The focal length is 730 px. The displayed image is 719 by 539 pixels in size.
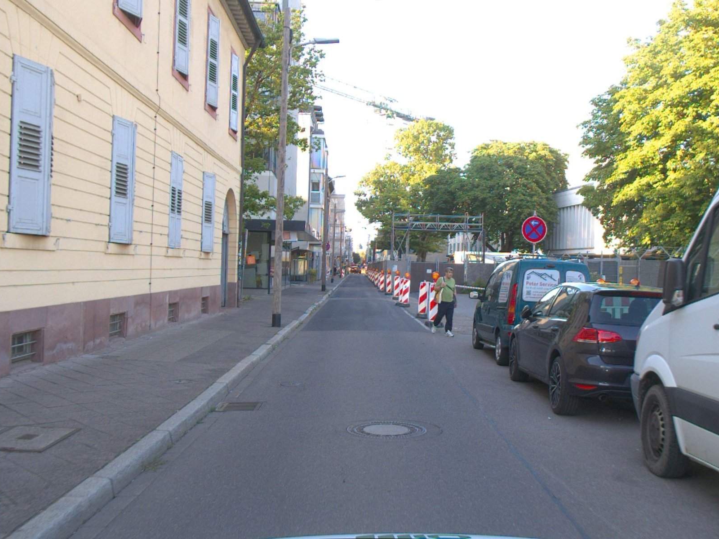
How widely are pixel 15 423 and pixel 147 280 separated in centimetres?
809

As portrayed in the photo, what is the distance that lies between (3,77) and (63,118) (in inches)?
68.7

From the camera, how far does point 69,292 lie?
10561mm

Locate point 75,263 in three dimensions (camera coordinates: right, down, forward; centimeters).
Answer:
(-416, -8, 1072)

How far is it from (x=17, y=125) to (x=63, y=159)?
1.47 m

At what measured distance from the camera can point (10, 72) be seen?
8627 millimetres

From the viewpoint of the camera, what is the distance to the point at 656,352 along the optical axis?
5967mm

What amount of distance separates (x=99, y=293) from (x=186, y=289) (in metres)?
5.83

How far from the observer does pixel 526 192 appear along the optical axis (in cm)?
6916

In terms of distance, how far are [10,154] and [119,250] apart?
3982 mm

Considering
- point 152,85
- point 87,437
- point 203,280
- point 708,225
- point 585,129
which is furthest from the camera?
point 585,129

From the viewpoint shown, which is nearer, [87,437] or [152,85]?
[87,437]

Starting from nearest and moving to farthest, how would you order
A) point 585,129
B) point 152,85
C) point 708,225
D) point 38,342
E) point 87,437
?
point 708,225, point 87,437, point 38,342, point 152,85, point 585,129

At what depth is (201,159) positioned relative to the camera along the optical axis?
19.0 meters

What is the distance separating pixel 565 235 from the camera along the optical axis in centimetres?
7212

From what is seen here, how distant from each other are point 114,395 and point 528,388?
523 centimetres

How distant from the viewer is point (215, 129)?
20.5 meters

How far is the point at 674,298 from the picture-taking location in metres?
5.37

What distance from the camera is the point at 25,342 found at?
967 centimetres

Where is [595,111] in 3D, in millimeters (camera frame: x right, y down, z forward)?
(14687, -9395, 44827)

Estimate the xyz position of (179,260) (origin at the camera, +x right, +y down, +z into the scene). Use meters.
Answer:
(-4.18, -0.20, 16.98)
